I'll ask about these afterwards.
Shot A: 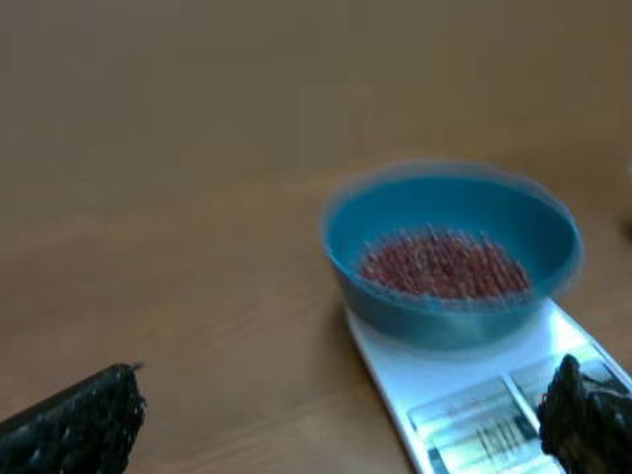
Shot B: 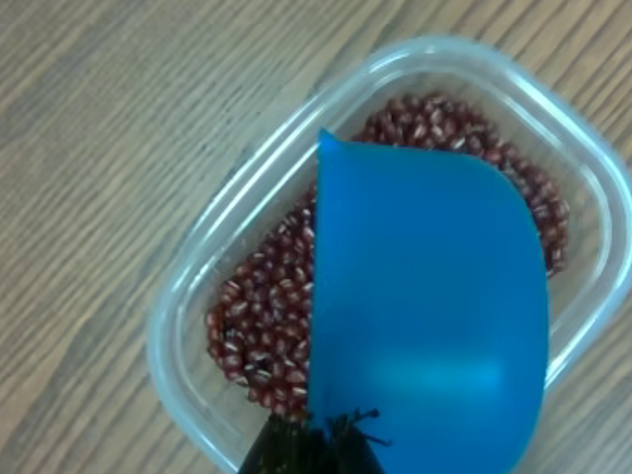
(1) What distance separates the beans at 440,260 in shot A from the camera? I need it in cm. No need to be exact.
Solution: about 33 centimetres
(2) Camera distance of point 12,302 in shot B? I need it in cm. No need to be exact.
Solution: about 27 centimetres
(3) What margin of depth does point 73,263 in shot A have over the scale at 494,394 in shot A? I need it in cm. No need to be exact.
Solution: about 22 centimetres
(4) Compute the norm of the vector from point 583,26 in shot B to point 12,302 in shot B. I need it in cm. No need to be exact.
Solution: about 28 centimetres
